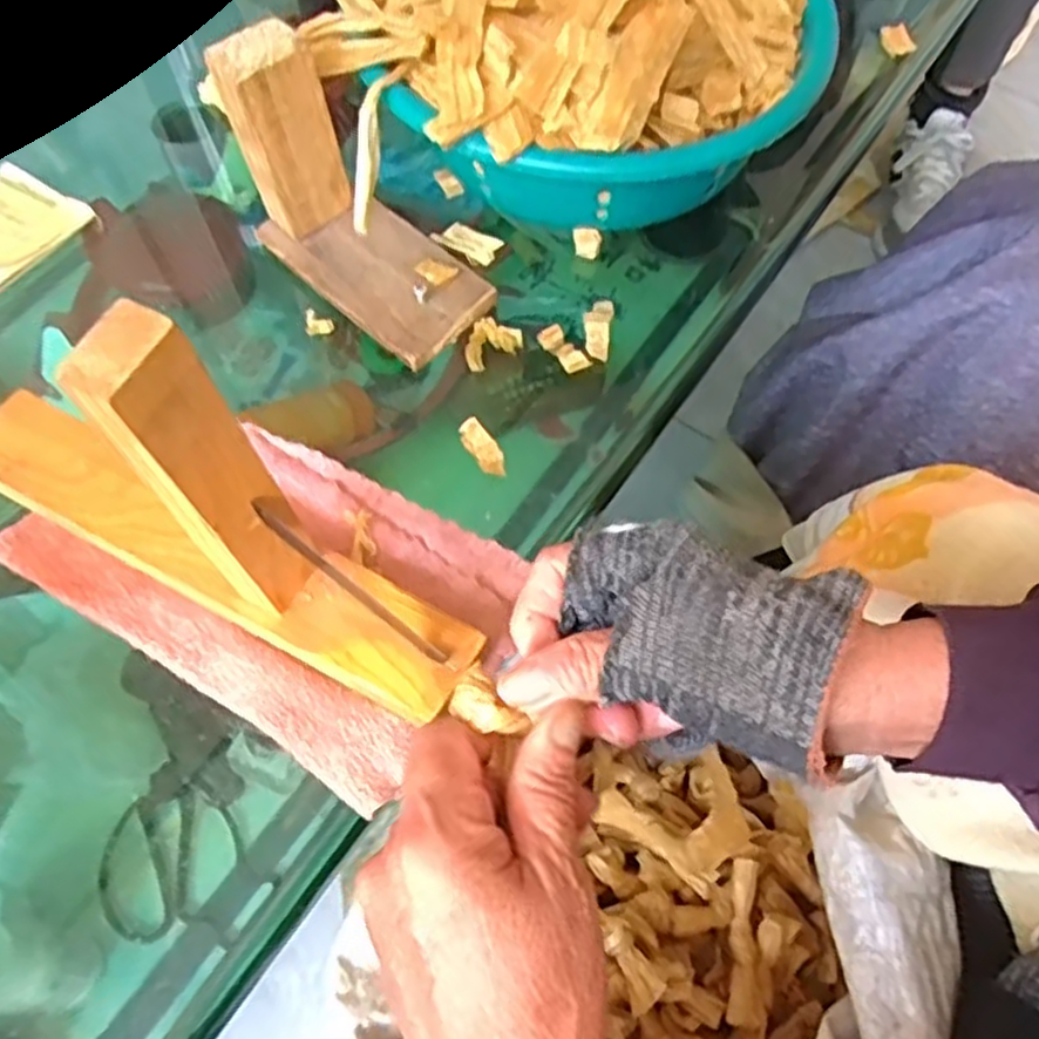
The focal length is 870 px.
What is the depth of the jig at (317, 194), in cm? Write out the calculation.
Edge pixels: (208, 49), (442, 353)
Actual size ≈ 19.3 cm
Apparent size = √((442 − 208)² + (353 − 49)²) = 384 px
Distance = focal length × actual size / apparent size = 870 × 19.3 / 384 = 43.7 cm
